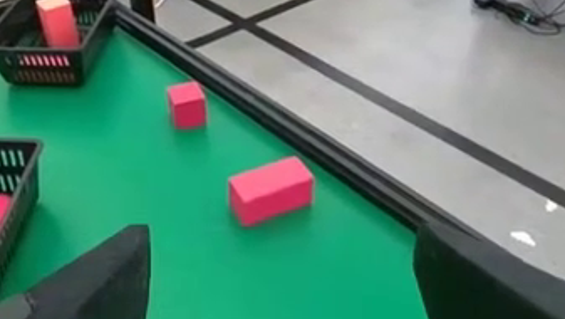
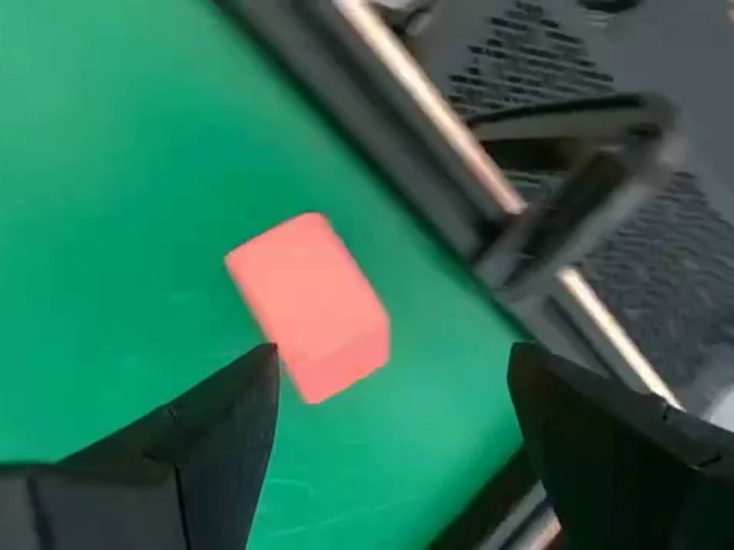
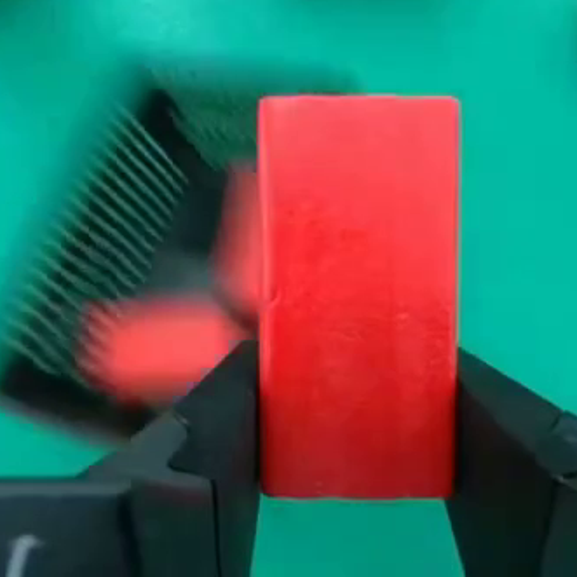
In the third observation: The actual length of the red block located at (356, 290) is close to 5.8 centimeters.
